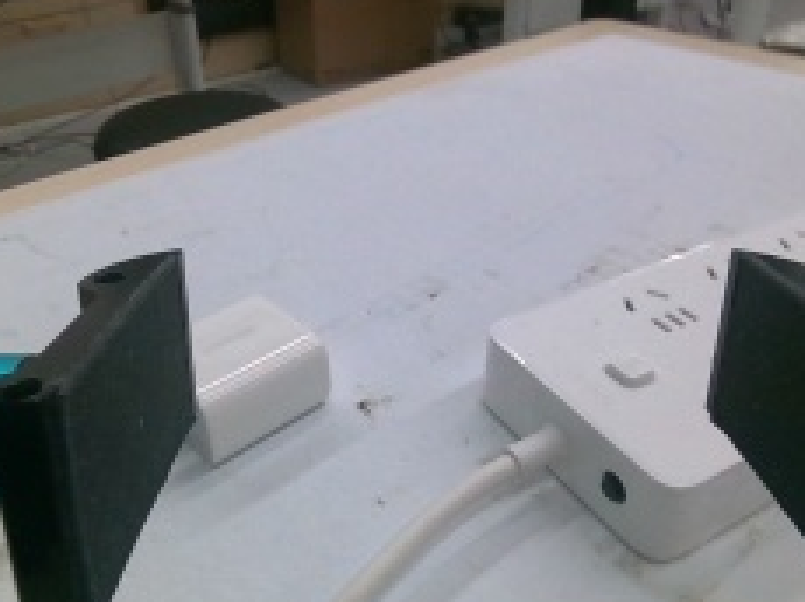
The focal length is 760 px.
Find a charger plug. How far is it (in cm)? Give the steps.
Location: (257, 379)
Opposite edges: (215, 317), (280, 430)
Size in the image = sqrt((280 - 215)^2 + (430 - 317)^2) = 130 px
True size: about 4.5 cm
Distance = focal length * true size / size in the image = 760 * 4.5 / 130 = 26.3 cm
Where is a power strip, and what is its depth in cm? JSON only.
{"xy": [680, 386], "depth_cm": 23.0}
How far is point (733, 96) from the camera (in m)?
0.538
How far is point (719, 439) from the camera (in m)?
0.210
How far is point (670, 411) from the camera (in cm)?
22.1
